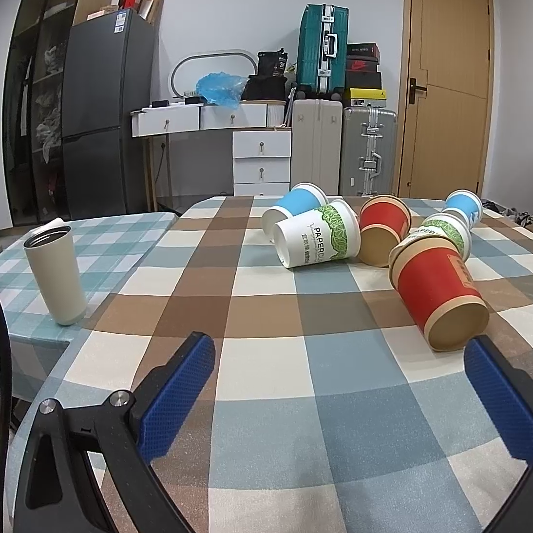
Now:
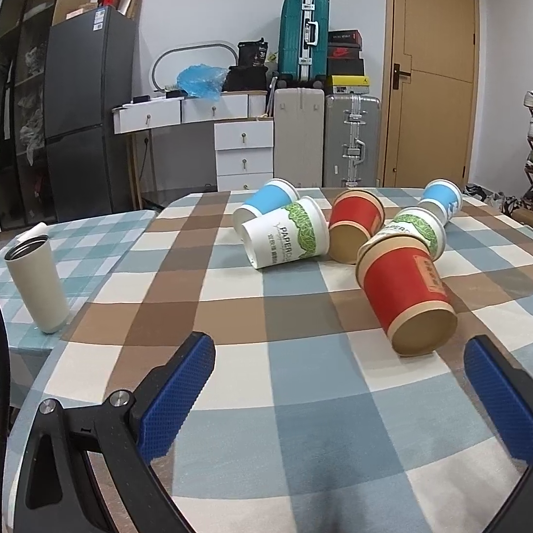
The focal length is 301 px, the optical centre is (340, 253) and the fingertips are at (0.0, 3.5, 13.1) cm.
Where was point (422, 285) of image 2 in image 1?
[456, 281]
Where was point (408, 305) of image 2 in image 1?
[444, 300]
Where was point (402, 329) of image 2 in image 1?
[438, 323]
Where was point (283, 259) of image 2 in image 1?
[315, 260]
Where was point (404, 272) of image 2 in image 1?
[437, 271]
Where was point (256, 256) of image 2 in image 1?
[289, 255]
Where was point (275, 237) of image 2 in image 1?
[309, 236]
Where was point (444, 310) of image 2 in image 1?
[478, 304]
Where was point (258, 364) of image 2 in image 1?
[296, 357]
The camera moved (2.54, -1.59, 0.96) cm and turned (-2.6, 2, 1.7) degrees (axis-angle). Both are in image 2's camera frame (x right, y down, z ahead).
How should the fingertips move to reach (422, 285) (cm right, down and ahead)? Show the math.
In image 1: (456, 281)
Lens distortion: too large to triangulate
Depth ≈ 24.1 cm
Right of the camera = (x - centre x) × depth / focal length = (422 - 340) × 24.1 / 301 = 6.6 cm
Down from the camera = (y - centre y) × depth / focal length = (285 - 253) × 24.1 / 301 = 2.6 cm
From the fingertips = (right, down, depth) - fingertips = (6.6, 2.6, 24.1) - (0.0, 3.5, 13.1) = (6.6, -0.9, 11.0) cm
Between the fingers? no
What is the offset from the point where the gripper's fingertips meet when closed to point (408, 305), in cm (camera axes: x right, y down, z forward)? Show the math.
In image 1: (444, 300)
Lens distortion: too large to triangulate
Depth ≈ 23.4 cm
Right of the camera ≈ 5.4 cm
Down from the camera ≈ 4.2 cm
From the fingertips = (right, down, depth) - fingertips = (5.4, 4.2, 23.4) - (0.0, 3.5, 13.1) = (5.4, 0.7, 10.3) cm
Between the fingers? no
